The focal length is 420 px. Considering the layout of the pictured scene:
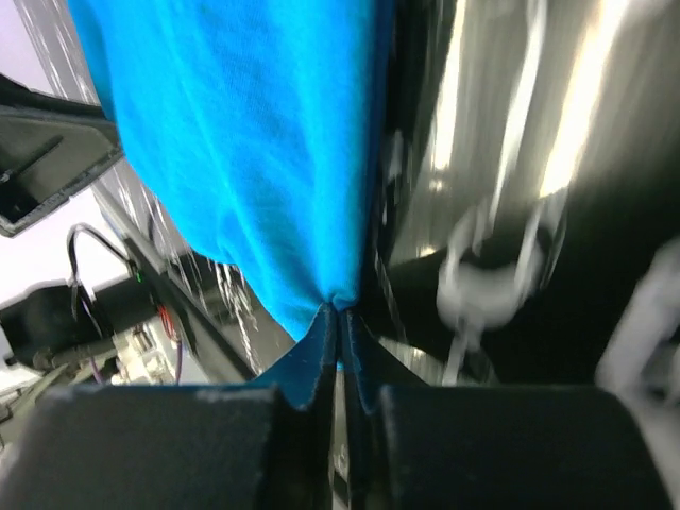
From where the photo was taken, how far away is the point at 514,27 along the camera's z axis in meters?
0.067

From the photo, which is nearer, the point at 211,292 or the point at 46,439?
the point at 46,439

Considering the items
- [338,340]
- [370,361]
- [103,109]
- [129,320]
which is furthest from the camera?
[129,320]

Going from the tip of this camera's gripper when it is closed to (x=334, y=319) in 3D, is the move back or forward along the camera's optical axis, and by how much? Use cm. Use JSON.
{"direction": "back", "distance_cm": 2.1}

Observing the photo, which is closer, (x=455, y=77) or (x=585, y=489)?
(x=585, y=489)

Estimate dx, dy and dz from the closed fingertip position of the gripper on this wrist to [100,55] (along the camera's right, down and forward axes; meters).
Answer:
(-0.119, -0.120, 0.055)

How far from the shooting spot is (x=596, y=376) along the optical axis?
0.269 feet

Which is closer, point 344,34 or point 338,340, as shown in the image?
point 344,34

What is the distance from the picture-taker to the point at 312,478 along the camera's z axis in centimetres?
6.1

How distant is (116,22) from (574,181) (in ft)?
0.640

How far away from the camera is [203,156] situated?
0.557ft

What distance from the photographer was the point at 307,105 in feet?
0.343

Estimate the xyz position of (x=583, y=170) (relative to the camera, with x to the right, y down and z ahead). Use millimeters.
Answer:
(39, -15, 68)

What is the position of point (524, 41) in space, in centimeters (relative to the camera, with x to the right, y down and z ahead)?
(2.9, -3.5, 6.7)

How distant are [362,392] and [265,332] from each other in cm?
18.3

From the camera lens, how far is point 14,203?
0.223 meters

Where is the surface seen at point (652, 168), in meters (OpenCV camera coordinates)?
(0.045, -0.013, 0.060)

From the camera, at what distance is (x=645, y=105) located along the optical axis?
0.058m

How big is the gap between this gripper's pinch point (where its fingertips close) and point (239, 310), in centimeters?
14.3

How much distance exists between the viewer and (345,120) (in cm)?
9.7

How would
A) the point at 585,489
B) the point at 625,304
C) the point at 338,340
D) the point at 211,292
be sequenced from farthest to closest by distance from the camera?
the point at 211,292
the point at 338,340
the point at 625,304
the point at 585,489

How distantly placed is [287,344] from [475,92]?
17.5 cm

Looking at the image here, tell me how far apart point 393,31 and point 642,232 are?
0.060m

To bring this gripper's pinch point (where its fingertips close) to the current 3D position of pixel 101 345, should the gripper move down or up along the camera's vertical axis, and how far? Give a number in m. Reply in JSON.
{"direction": "down", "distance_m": 0.076}

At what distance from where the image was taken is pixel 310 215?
0.130 meters

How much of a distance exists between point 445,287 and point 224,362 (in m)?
0.320

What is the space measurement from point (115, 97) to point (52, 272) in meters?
0.656
